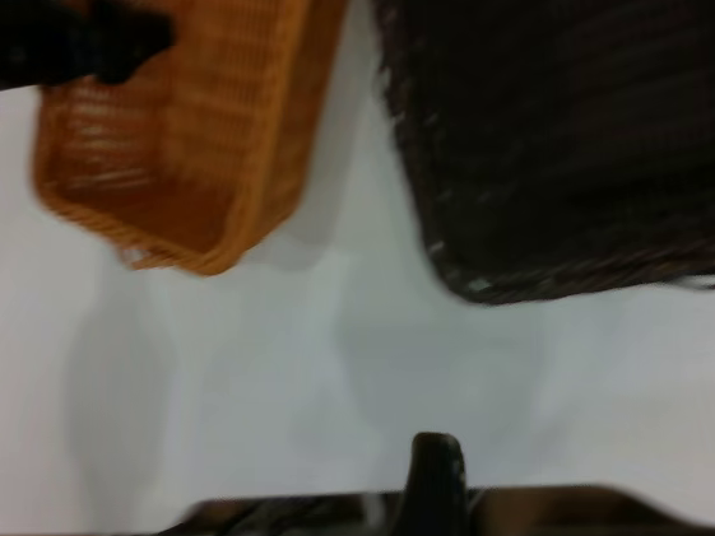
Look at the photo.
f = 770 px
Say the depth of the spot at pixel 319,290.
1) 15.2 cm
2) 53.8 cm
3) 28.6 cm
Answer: 2) 53.8 cm
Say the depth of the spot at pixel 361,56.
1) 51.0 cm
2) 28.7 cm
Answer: 1) 51.0 cm
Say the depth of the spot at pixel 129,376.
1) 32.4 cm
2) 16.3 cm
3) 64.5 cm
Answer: 3) 64.5 cm
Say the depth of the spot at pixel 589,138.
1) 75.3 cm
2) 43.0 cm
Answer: 2) 43.0 cm
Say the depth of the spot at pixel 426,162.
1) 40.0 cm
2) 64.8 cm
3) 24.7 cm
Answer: 1) 40.0 cm
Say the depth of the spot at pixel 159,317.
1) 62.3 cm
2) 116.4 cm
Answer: 1) 62.3 cm
